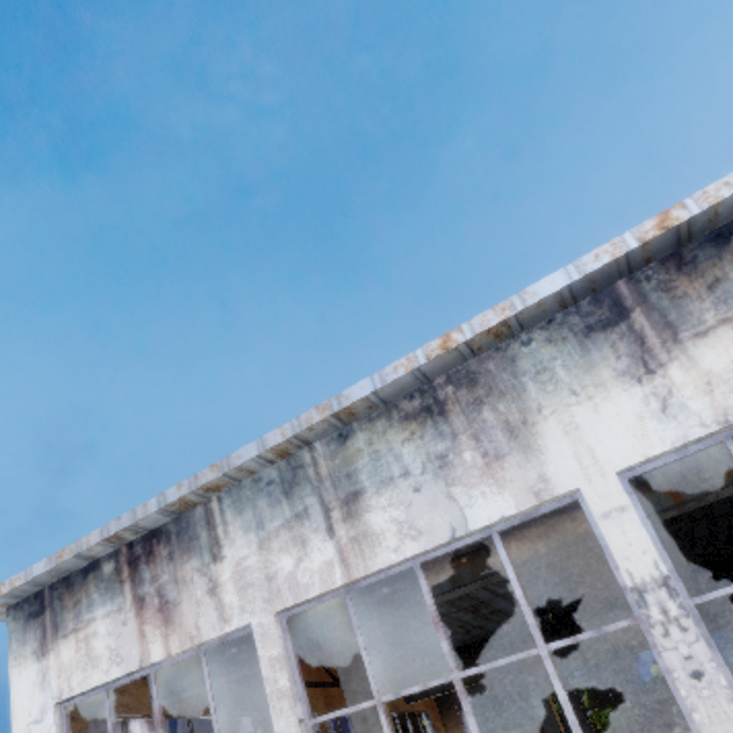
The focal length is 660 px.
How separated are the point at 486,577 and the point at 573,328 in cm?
404

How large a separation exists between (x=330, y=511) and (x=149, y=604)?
121 inches

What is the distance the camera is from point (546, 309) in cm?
763

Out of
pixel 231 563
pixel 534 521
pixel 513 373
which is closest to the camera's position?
pixel 513 373

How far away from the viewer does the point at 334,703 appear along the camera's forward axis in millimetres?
17063

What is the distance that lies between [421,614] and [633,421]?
44.6ft

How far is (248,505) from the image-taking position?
8479mm

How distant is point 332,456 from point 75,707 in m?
6.40

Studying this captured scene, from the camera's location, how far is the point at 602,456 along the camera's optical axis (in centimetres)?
689

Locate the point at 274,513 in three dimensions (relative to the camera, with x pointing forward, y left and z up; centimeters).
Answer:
(824, 119, -193)

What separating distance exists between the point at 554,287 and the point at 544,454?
1.71 meters

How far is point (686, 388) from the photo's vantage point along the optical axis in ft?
22.5

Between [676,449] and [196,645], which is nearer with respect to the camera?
[676,449]

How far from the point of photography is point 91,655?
8.58 meters

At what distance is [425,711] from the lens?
883 inches

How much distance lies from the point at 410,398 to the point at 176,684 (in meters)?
7.39

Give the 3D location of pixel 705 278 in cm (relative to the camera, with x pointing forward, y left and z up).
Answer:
(725, -319, 74)

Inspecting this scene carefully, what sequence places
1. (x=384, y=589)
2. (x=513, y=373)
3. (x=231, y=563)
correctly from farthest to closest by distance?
1. (x=384, y=589)
2. (x=231, y=563)
3. (x=513, y=373)

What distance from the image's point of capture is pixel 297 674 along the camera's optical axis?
7.34 meters

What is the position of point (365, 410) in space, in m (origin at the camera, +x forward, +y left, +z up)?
(8.16, 0.05, -0.59)

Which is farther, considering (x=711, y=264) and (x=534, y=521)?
(x=534, y=521)

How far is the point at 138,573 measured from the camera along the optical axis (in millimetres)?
8816

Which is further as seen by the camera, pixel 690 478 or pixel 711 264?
pixel 690 478
